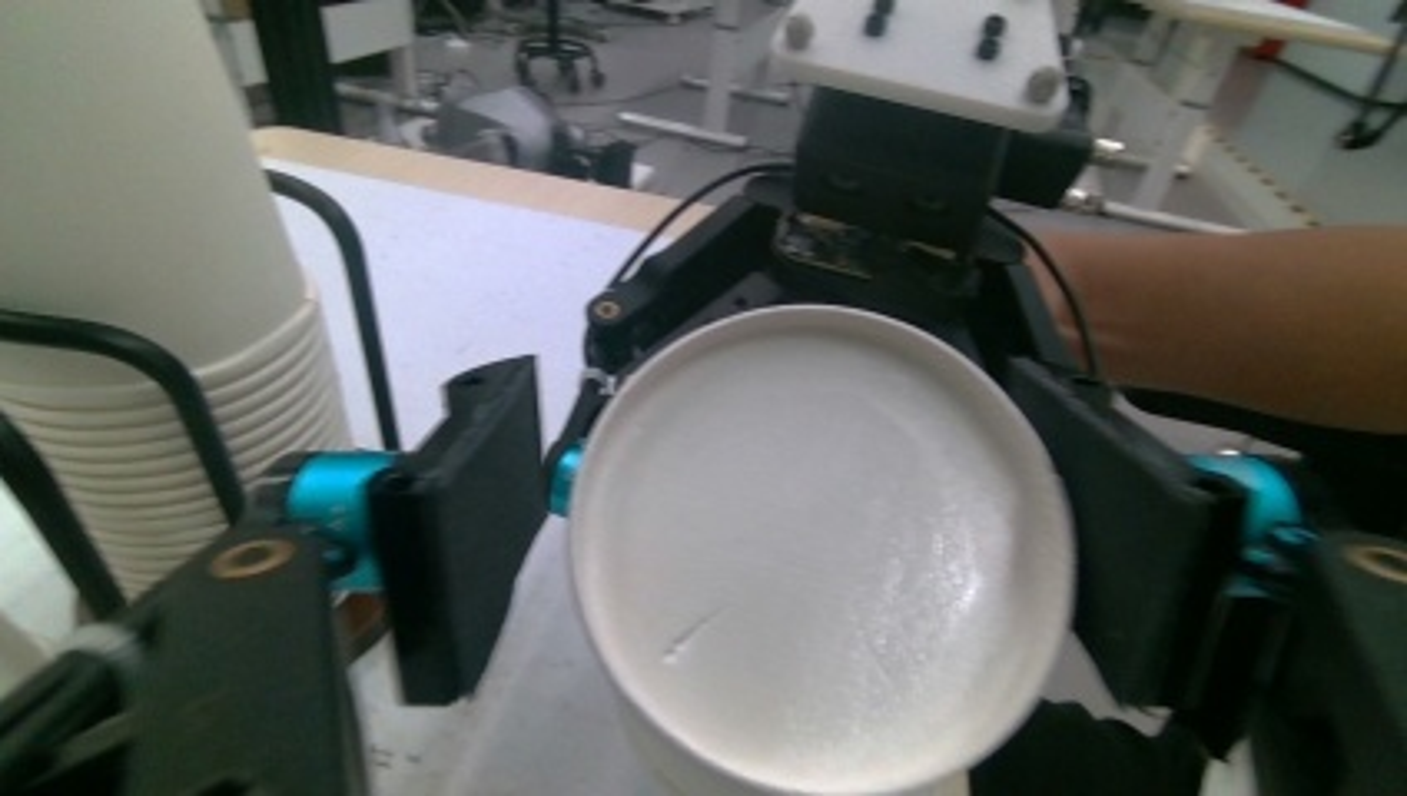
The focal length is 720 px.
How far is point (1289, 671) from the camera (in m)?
0.068
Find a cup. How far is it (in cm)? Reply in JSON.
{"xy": [821, 555], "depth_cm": 8.5}
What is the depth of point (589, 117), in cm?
270.1
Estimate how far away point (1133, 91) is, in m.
2.949
